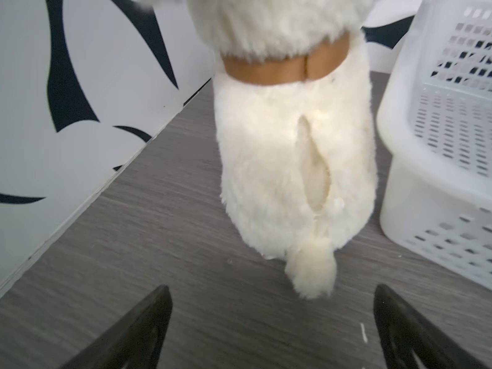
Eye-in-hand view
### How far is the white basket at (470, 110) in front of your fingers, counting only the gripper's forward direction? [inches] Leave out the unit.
8.9

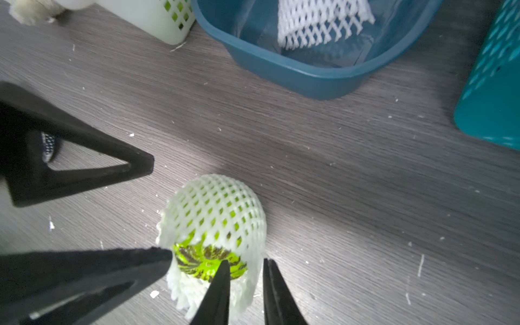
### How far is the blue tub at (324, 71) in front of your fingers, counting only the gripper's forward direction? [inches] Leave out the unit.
2.2

